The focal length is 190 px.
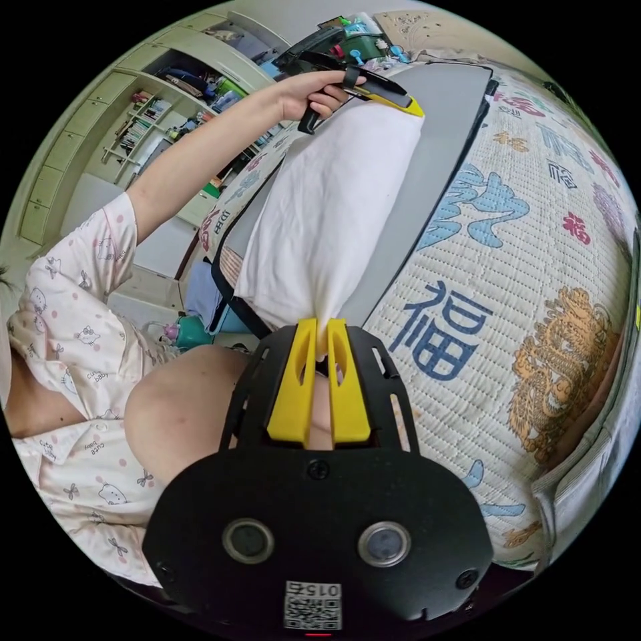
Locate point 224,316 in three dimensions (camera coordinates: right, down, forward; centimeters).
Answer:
(-65.4, -8.3, 120.4)

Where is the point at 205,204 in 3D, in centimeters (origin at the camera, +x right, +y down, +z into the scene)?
(-202.5, -219.4, 255.4)

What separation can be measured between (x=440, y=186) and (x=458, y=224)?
0.272 ft

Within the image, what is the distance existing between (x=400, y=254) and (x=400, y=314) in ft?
0.311

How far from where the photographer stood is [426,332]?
0.789 feet

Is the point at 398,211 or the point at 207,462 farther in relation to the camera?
the point at 398,211

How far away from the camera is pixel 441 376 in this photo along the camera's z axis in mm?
216

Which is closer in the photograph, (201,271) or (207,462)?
(207,462)

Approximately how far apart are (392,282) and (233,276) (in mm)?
509

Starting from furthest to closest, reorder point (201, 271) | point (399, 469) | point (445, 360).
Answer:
point (201, 271) → point (445, 360) → point (399, 469)

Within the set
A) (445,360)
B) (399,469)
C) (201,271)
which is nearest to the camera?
(399,469)

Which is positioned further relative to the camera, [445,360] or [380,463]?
[445,360]

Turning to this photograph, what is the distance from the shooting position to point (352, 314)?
0.291m

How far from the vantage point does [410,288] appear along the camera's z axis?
0.860ft

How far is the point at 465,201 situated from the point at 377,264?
204 millimetres

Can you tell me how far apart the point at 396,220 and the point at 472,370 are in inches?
10.16

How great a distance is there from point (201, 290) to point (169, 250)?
10.584 feet

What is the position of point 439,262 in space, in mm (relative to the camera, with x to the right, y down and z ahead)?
(183, -102, 245)

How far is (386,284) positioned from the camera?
276 millimetres

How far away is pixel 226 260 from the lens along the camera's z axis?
630 millimetres

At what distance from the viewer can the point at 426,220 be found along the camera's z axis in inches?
9.72

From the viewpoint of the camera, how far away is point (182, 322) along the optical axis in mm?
1757

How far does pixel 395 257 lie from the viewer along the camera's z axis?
0.268 meters
